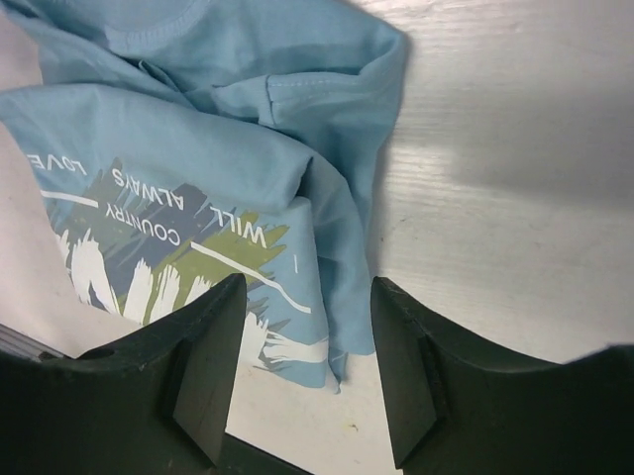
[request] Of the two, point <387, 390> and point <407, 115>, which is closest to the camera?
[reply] It's point <387, 390>.
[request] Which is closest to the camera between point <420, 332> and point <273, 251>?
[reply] Point <420, 332> is nearer.
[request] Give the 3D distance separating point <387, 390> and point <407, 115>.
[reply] Approximately 12.1 cm.
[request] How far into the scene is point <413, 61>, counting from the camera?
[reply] It's 16.7 cm away.
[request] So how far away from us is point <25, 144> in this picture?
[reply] 26.1 cm from the camera.
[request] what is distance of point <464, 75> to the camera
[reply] 16.0 cm or so.
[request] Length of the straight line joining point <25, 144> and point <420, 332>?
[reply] Best guess: 29.2 cm.
